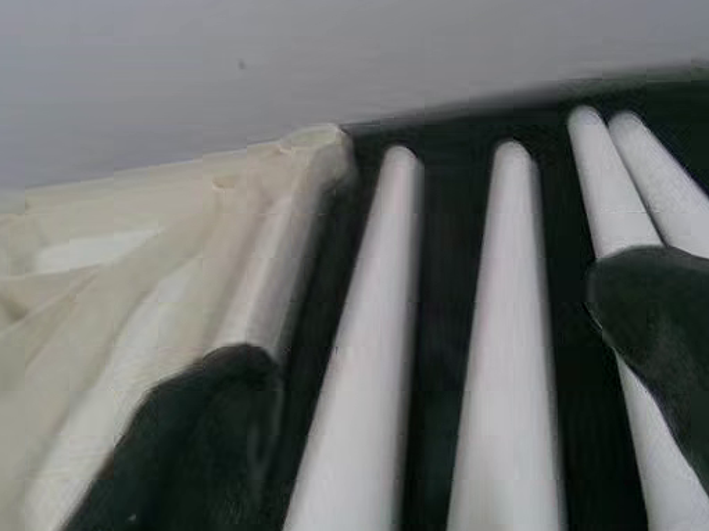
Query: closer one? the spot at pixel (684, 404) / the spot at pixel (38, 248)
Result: the spot at pixel (684, 404)
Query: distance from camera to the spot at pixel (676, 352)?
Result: 73mm
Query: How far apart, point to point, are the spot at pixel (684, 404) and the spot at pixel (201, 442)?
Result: 64mm
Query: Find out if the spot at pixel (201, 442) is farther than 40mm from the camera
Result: yes
